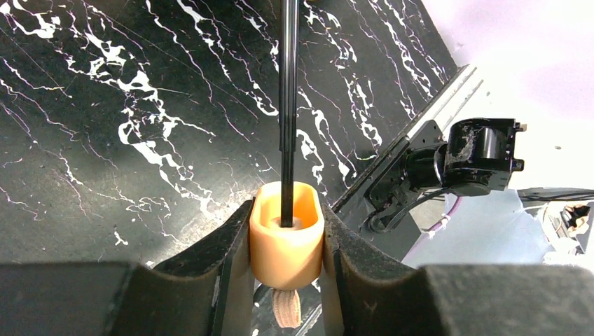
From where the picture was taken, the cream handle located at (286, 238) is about 110 mm away.
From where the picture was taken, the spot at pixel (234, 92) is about 341 mm away.
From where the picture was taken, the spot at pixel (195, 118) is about 316 mm away.
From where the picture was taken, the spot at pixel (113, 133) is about 278 mm away.
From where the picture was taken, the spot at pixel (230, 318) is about 85 mm away.
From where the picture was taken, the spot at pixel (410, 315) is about 43 mm away.
